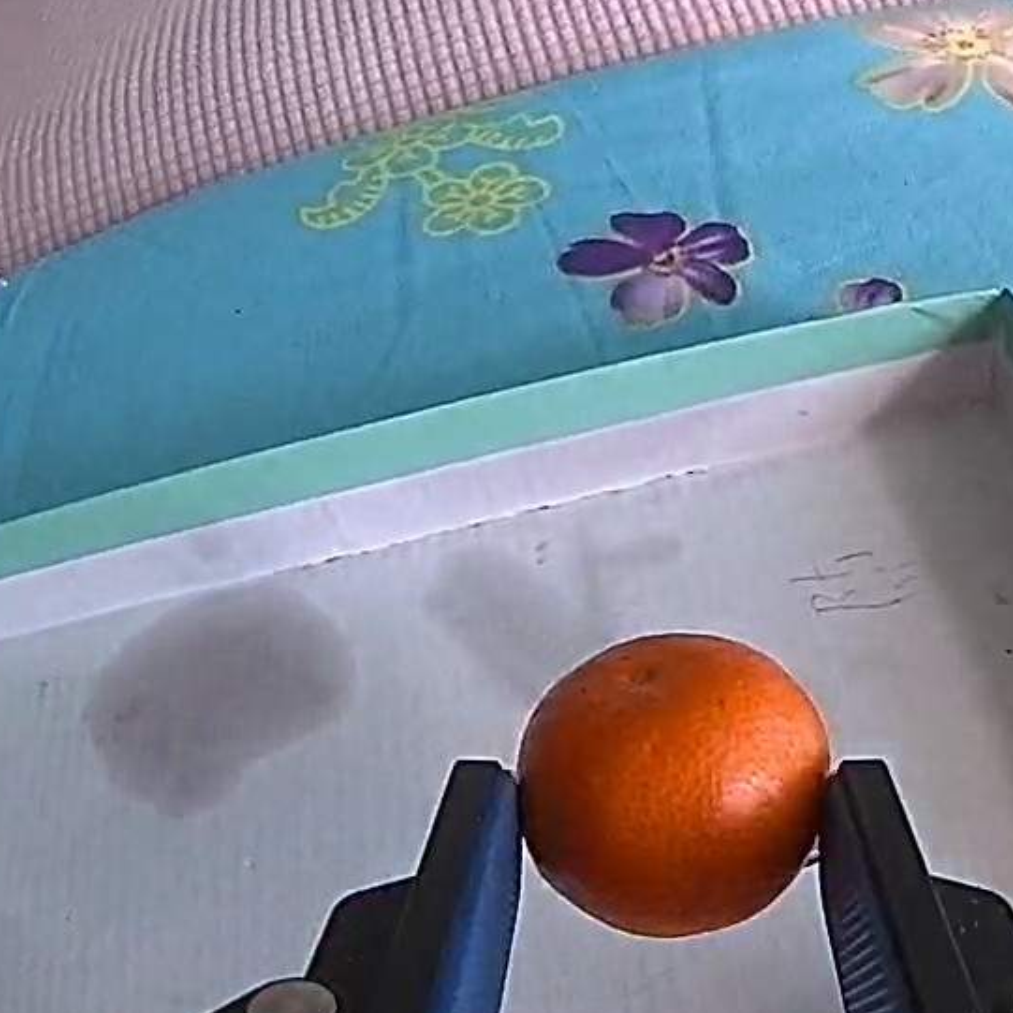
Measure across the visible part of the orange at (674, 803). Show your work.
True size ≈ 3.3 cm
Opposite edges: (674, 633), (674, 935)
Size in pixels = 935 - 633 = 302 px
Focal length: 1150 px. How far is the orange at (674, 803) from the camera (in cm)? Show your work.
Distance from the camera = focal length · true size / size in pixels = 1150 · 3.3 / 302 = 12.6 cm
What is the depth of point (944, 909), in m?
0.087
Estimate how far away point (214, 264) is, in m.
0.322
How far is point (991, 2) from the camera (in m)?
0.362
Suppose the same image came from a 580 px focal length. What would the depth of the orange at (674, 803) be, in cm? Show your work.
Distance from the camera = focal length · true size / size in pixels = 580 · 3.3 / 302 = 6.3 cm
